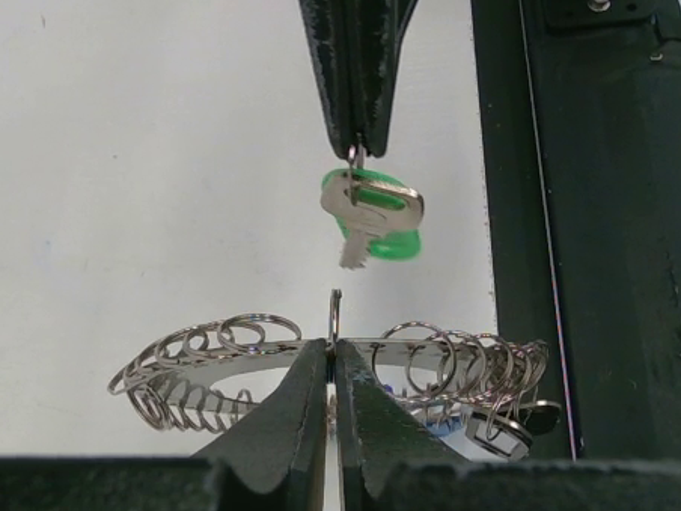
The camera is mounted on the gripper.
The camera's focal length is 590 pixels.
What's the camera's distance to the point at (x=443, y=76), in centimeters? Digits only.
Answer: 41.6
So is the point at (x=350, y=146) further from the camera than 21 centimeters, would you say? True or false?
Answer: false
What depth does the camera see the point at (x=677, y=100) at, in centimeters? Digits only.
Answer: 37.5
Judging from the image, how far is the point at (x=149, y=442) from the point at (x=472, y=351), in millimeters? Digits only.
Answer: 250
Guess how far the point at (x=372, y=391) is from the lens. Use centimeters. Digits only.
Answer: 10.8
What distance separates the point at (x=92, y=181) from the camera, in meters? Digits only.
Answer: 0.423
